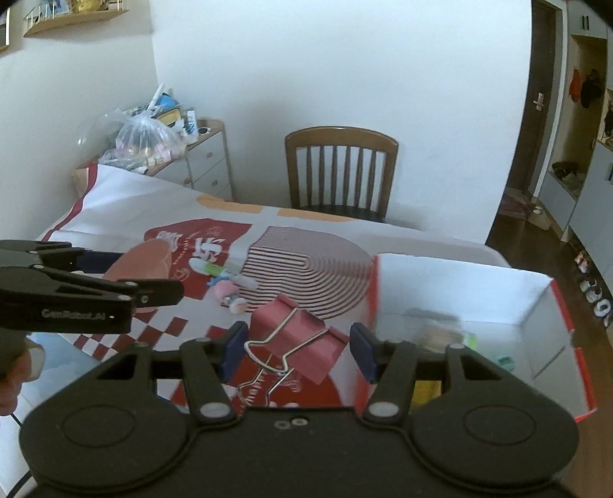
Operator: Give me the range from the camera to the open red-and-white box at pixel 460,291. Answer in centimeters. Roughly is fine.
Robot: 34
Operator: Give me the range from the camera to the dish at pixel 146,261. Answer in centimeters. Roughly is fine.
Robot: 20
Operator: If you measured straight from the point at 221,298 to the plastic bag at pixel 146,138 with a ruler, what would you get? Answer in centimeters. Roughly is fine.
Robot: 74
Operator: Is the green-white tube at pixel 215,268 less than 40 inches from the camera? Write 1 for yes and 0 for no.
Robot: 1
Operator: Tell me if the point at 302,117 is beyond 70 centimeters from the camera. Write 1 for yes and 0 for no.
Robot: 1
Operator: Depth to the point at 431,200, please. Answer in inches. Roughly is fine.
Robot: 45
